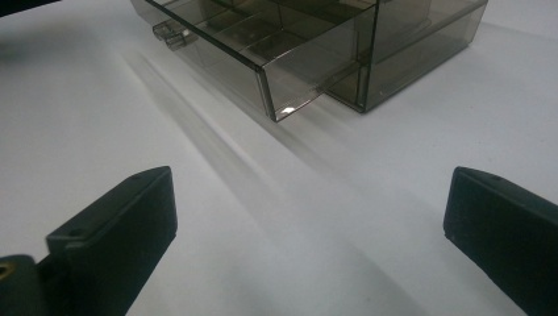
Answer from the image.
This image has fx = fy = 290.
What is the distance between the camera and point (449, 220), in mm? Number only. 87
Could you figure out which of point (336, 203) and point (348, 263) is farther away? point (336, 203)
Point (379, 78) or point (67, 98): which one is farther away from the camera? point (67, 98)
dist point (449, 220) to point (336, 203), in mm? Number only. 62
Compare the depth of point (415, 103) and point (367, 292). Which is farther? point (415, 103)
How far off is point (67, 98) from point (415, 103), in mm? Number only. 281
